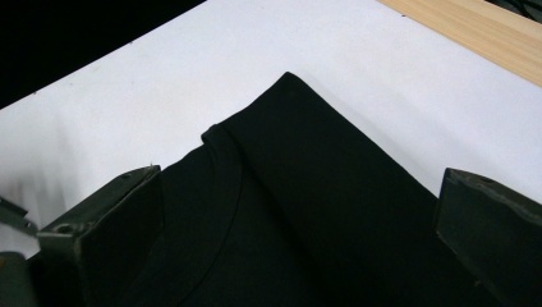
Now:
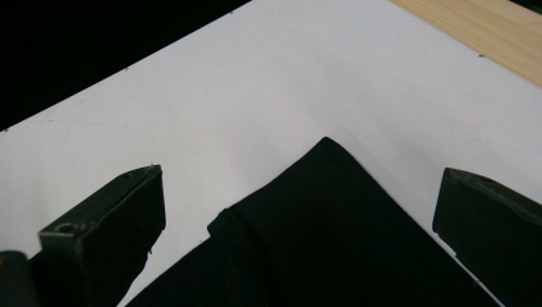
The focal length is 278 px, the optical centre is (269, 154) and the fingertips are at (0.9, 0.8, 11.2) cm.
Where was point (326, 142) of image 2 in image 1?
[288, 77]
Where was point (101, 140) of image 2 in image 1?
[114, 93]
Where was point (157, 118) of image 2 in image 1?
[158, 75]
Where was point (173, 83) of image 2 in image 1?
[169, 50]
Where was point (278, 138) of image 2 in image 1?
[253, 79]
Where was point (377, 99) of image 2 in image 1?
[327, 48]
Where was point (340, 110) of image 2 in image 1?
[300, 57]
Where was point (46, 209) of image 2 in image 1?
[71, 146]
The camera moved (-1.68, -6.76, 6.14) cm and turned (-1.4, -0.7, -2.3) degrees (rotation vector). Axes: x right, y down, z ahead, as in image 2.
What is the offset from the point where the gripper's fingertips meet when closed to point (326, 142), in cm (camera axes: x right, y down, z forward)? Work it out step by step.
Match in image 1: (288, 77)
Lens distortion: small
Corrected for the turn = (288, 77) rotated by (1.4, 0.7, 2.3) degrees = (295, 70)
Disparity in y = 70 - 142 = -72 px
Pixels from centre = 70 - 154 = -84 px
Depth = (focal length * move down - pixels from centre * move ahead) / disparity = (278 * (-6.76) - (-84) * 6.14) / (-72) = (-1879.28 - (-515.76)) / (-72) = -1363.52 / (-72) = 18.9 cm
Right of the camera = (x - centre x) * depth / focal length = (326 - 269) * 18.9 / 278 = 3.9 cm
Down from the camera = (y - centre y) * depth / focal length = (142 - 154) * 18.9 / 278 = -0.8 cm
From the fingertips = (right, down, depth) - fingertips = (3.9, -0.8, 18.9) - (0.9, 0.8, 11.2) = (3.0, -1.6, 7.7) cm
Between the fingers? no
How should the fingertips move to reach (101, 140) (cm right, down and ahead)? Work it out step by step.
Match in image 1: (114, 93)
Lens distortion: small
Corrected for the turn = (114, 93) rotated by (1.4, 0.7, 2.3) degrees = (120, 80)
Disparity in y = 80 - 140 = -60 px
Pixels from centre = 80 - 154 = -74 px
Depth = (focal length * move down - pixels from centre * move ahead) / disparity = (278 * (-6.76) - (-74) * 6.14) / (-60) = (-1879.28 - (-454.36)) / (-60) = -1424.92 / (-60) = 23.7 cm
Right of the camera = (x - centre x) * depth / focal length = (101 - 269) * 23.7 / 278 = -14.3 cm
Down from the camera = (y - centre y) * depth / focal length = (140 - 154) * 23.7 / 278 = -1.2 cm
From the fingertips = (right, down, depth) - fingertips = (-14.3, -1.2, 23.7) - (0.9, 0.8, 11.2) = (-15.2, -2.0, 12.5) cm
Between the fingers? no
